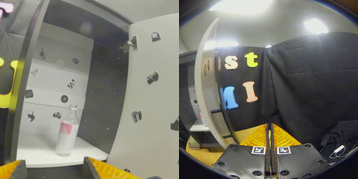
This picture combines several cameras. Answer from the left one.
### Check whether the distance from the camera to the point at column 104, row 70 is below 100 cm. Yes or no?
Yes.

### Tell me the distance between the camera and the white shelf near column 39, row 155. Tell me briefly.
Its depth is about 37.0 cm.

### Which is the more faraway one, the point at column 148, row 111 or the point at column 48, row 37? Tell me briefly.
The point at column 48, row 37 is farther.

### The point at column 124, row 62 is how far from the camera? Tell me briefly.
It's 52.2 cm away.

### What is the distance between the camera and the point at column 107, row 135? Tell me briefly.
Roughly 50.7 cm from the viewpoint.

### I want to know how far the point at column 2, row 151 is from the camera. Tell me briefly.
Roughly 58.0 cm from the viewpoint.

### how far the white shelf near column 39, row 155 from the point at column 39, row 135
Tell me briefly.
It comes to 19.8 cm.

